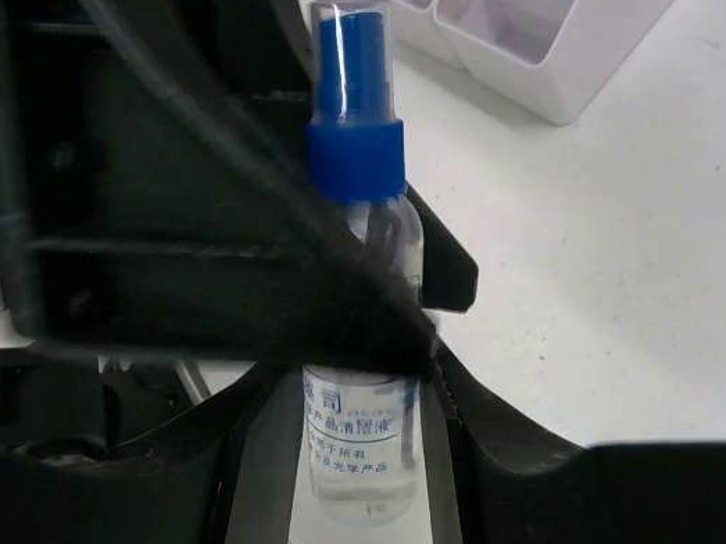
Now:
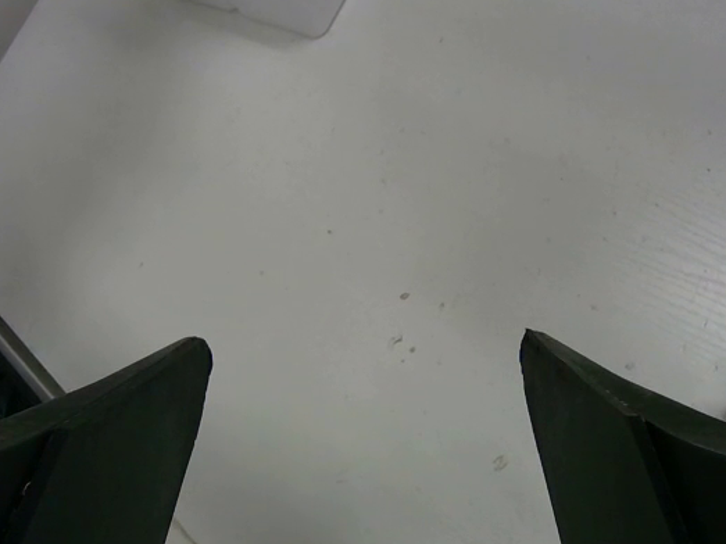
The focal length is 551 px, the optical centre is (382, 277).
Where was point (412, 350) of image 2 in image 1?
hidden
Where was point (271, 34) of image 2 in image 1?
[504, 108]
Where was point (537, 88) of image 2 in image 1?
out of view
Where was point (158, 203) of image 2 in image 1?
hidden
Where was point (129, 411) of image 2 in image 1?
on the gripper
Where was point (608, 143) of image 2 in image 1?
out of view
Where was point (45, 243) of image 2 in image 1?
hidden
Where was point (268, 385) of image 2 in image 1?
hidden
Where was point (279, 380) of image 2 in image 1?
hidden
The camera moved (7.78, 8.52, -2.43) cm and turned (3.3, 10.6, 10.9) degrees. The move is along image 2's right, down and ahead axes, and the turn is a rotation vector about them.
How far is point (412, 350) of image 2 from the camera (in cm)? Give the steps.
In image 1: hidden, so can't triangulate
Depth by eye ≈ 32.1 cm
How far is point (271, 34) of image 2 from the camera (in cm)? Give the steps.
In image 1: (504, 108)
Lens distortion: small
Without the rotation = (504, 108) rotated by (-3.3, -10.6, -10.9) degrees = (370, 135)
Parallax in y = 135 - 34 = 101 px
Pixels from centre = 135 - 277 = -142 px
Depth = (focal length * move down - pixels from centre * move ahead) / parallax = (551 * 8.52 - (-142) * (-2.43)) / 101 = (4694.52 - 345.06) / 101 = 4349.46 / 101 = 43.1 cm
